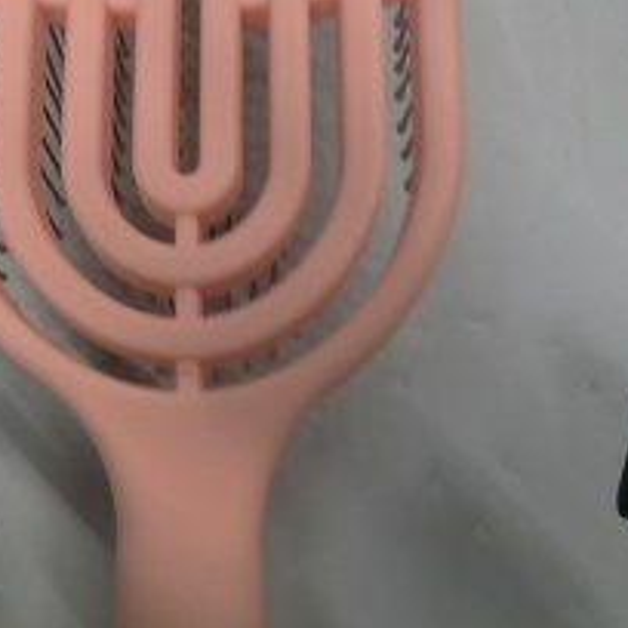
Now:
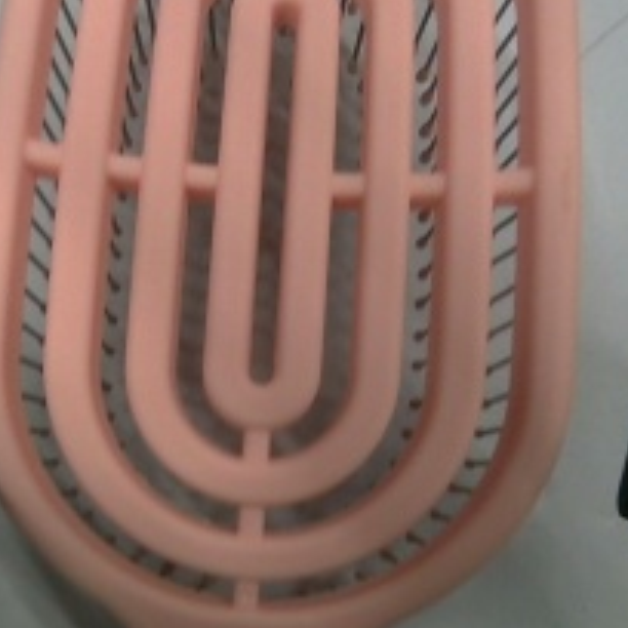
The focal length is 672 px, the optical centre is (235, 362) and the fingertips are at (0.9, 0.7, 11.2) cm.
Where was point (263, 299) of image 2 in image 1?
[187, 108]
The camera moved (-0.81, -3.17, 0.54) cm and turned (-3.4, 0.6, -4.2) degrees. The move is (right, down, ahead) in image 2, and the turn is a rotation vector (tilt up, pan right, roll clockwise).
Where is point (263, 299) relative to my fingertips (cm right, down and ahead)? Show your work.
In image 1: (187, 108)
Lens distortion: small
With the camera's turn undone = (187, 108) rotated by (3.4, -0.6, 4.2) degrees = (199, 58)
Parallax in y = 58 − 299 = -241 px
Pixels from centre = 58 − 362 = -304 px
Depth = (focal length × move down − pixels from centre × move ahead) / parallax = (672 × (-3.17) − (-304) × 0.54) / (-241) = (-2130.24 − (-164.16)) / (-241) = -1966.08 / (-241) = 8.2 cm
Right of the camera = (x − centre x) × depth / focal length = (263 − 235) × 8.2 / 672 = 0.3 cm
Down from the camera = (y − centre y) × depth / focal length = (299 − 362) × 8.2 / 672 = -0.8 cm
Offset = (right, down, depth) − fingertips = (0.3, -0.8, 8.2) − (0.9, 0.7, 11.2) = (-0.6, -1.5, -3.0) cm
Between the fingers? no
